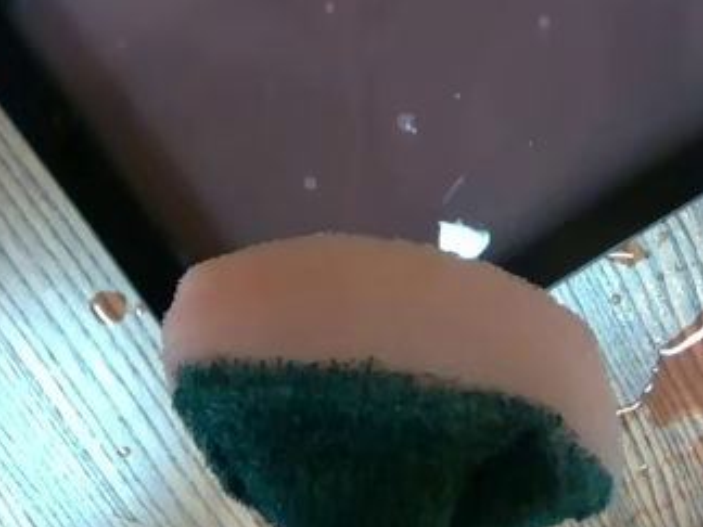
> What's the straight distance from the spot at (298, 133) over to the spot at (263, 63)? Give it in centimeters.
2.5 cm
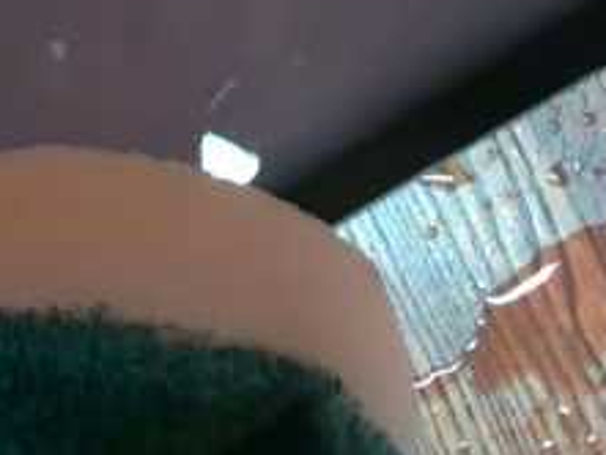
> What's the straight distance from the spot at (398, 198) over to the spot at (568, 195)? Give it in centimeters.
4.8 cm
